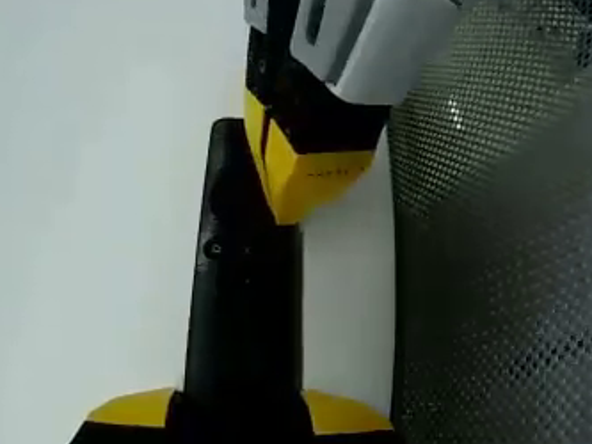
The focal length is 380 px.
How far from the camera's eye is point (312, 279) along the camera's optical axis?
14.8 centimetres

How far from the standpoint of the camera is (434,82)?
18.4cm

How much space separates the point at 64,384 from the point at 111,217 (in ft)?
0.246

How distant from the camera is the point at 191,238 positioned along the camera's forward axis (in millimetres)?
150

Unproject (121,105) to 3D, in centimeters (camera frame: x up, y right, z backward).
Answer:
(6.4, -9.4, -18.3)

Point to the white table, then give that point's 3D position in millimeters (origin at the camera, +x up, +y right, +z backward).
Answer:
(9,210), at (4, -138, -144)

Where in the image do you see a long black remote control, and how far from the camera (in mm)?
[237,336], 124 mm

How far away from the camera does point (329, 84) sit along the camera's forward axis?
0.080 m

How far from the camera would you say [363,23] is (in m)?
0.065

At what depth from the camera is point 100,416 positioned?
0.079m

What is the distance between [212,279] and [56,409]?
0.082 metres

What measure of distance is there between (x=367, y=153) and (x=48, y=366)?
0.139 m

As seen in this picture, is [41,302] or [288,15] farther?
[41,302]

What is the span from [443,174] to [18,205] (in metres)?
0.205

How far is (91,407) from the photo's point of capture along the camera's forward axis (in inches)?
4.39

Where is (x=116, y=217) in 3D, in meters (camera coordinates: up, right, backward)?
(0.001, -0.078, -0.150)

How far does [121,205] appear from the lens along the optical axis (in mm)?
153

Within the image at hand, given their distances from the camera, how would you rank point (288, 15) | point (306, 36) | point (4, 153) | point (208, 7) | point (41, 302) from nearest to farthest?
point (306, 36)
point (288, 15)
point (41, 302)
point (4, 153)
point (208, 7)

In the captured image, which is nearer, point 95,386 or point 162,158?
point 95,386
